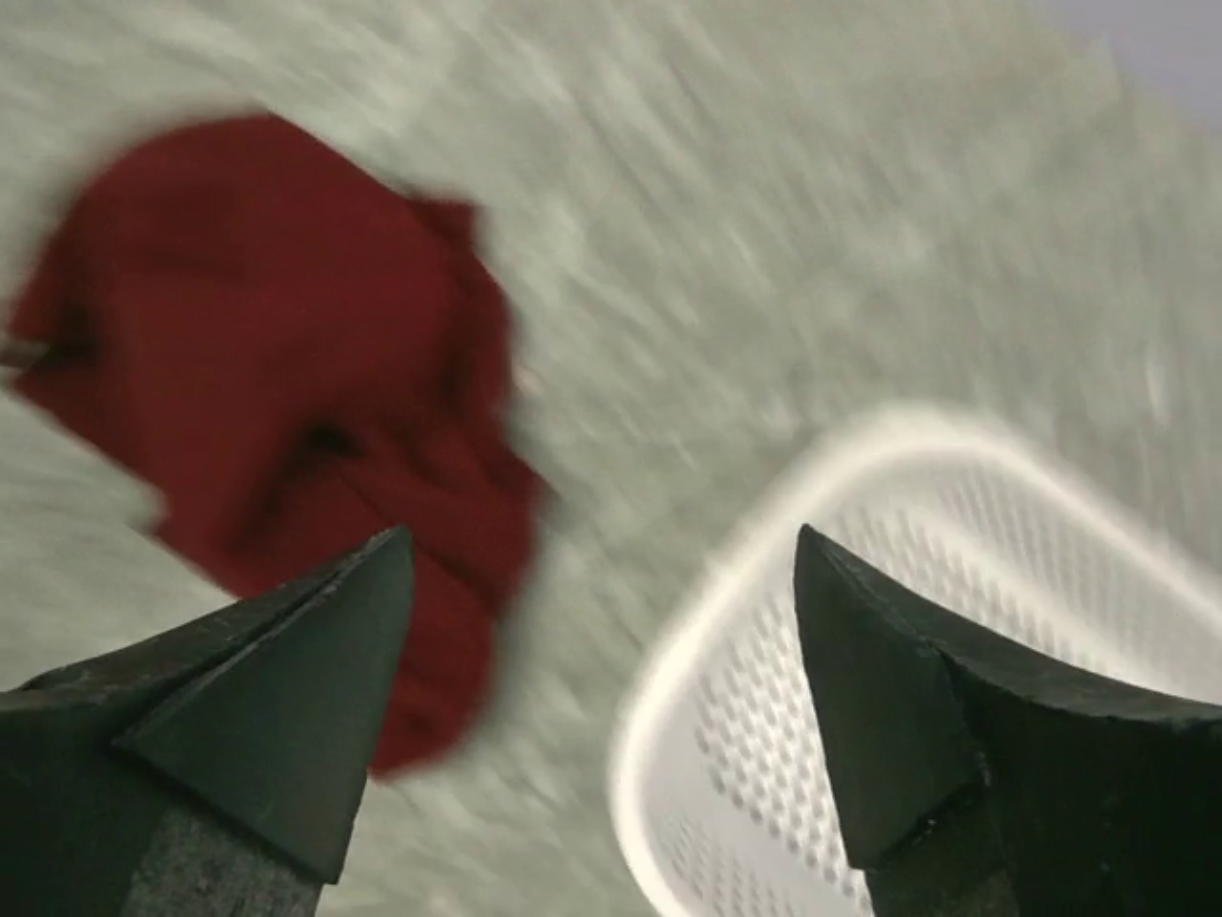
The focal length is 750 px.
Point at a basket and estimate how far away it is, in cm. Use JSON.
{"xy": [722, 810], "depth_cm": 38.2}
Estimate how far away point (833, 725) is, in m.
0.121
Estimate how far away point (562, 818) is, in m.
0.382
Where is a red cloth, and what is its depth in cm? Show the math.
Location: (277, 333)
Edges: (118, 163), (514, 587)
Size in the image = √((514 − 118)² + (587 − 163)²) = 580 px
True size ≈ 26.7 cm
Depth = focal length × true size ÷ size in the image = 750 × 26.7 ÷ 580 = 34.5 cm
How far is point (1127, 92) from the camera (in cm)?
42.0
